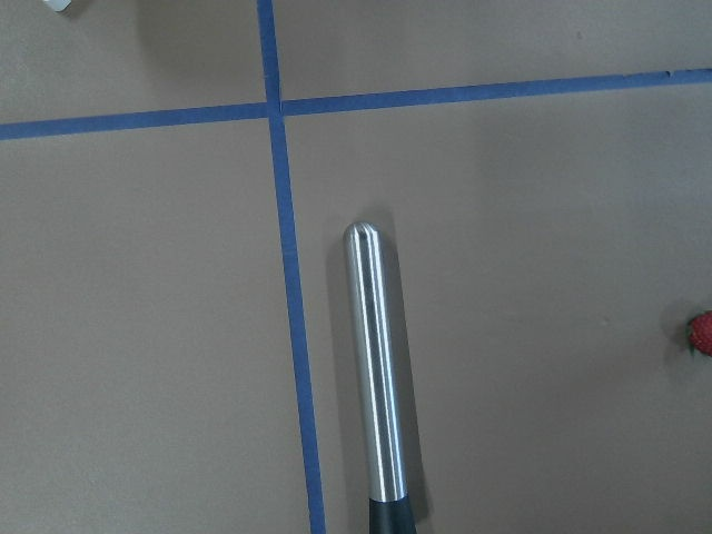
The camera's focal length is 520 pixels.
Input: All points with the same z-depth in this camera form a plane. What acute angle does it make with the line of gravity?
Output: 86°
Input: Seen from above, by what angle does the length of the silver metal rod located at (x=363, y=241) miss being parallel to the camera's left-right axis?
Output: 84°
